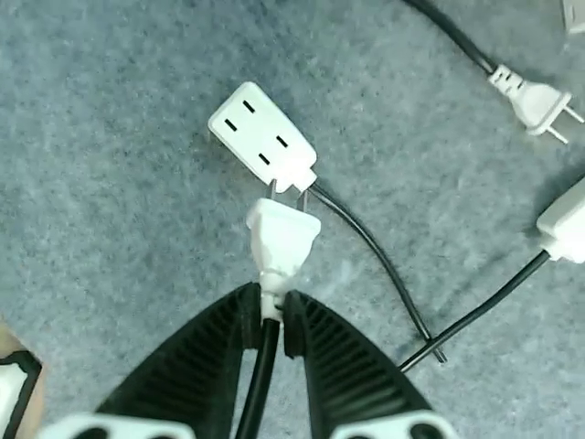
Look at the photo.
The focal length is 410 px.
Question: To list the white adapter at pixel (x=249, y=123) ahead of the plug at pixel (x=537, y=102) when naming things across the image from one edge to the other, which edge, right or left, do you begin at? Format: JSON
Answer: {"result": "left"}

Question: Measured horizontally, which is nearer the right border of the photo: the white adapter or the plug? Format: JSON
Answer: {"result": "the plug"}

